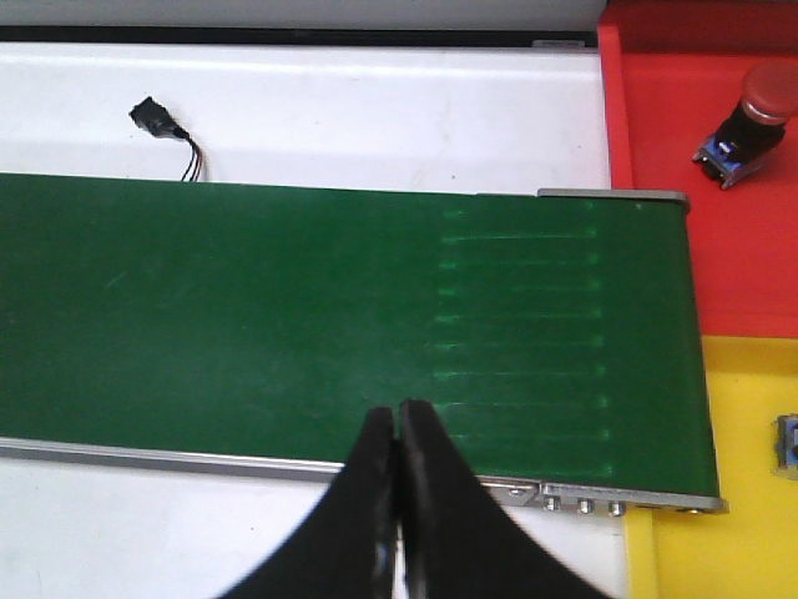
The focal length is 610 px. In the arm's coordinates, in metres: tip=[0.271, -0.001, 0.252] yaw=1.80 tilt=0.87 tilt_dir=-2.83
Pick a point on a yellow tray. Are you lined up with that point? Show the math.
Yellow tray: pixel (736, 554)
Spot straight below the gripper: (448, 549)
Offset right in the image ≈ 0.140 m
Offset up in the image ≈ -0.001 m
Image right, in the arm's axes = (cos(yaw), sin(yaw)) = (cos(1.80), sin(1.80)) = (-0.227, 0.974)
Image up, in the arm's axes = (-sin(yaw), cos(yaw)) = (-0.974, -0.227)
Move = offset right × image right + offset up × image up = 0.140 × (-0.227, 0.974) + (-0.001) × (-0.974, -0.227) = (-0.031, 0.137) m
New position = tip + move = (0.271, -0.001) + (-0.031, 0.137) = (0.240, 0.136) m
Length of the move = √((-0.031)² + 0.137²) = 0.140 m
Lined up (within 0.02 m)? 0.140 ≥ 0.02, so no
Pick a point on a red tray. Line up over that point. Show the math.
Red tray: pixel (677, 59)
Spot straight below the gripper: (448, 549)
Offset right in the image ≈ 0.184 m
Offset up in the image ≈ 0.323 m
Image right, in the arm's axes = (cos(yaw), sin(yaw)) = (cos(1.80), sin(1.80)) = (-0.227, 0.974)
Image up, in the arm's axes = (-sin(yaw), cos(yaw)) = (-0.974, -0.227)
Move = offset right × image right + offset up × image up = 0.184 × (-0.227, 0.974) + 0.323 × (-0.974, -0.227) = (-0.356, 0.106) m
New position = tip + move = (0.271, -0.001) + (-0.356, 0.106) = (-0.085, 0.105) m
Length of the move = √((-0.356)² + 0.106²) = 0.371 m
Lined up to begin with (within 0.02 m)? 0.371 ≥ 0.02, so no
